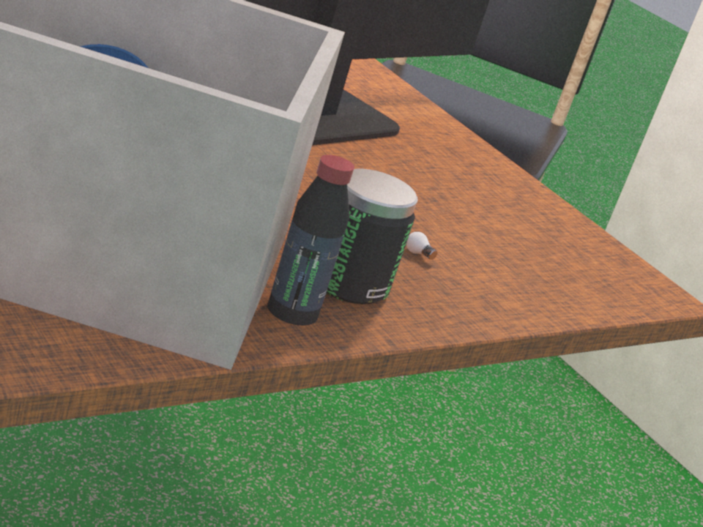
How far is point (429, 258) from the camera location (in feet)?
4.077

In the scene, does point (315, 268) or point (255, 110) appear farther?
point (315, 268)

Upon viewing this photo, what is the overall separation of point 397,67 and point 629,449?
3.160ft

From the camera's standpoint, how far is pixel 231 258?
931 millimetres

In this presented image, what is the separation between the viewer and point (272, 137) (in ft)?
2.901

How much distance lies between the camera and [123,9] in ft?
3.649

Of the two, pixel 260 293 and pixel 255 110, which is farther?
pixel 260 293

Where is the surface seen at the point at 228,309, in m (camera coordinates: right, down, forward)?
(-0.097, 0.037, 0.950)

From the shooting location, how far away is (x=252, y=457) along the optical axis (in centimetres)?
206.7

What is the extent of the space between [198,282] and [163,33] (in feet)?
0.957

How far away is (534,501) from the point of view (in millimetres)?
2188

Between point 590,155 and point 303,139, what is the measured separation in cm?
315.0

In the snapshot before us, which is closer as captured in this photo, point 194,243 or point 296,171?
point 194,243

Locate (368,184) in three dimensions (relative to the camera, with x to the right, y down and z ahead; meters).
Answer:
(0.016, -0.073, 1.109)

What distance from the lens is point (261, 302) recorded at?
108.2cm

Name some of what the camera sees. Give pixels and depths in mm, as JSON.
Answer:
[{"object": "jar", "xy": [373, 237], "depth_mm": 1091}, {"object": "bottle", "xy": [313, 244], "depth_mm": 1028}]

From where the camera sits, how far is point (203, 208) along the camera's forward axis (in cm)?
91.5

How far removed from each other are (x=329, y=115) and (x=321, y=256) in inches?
20.53
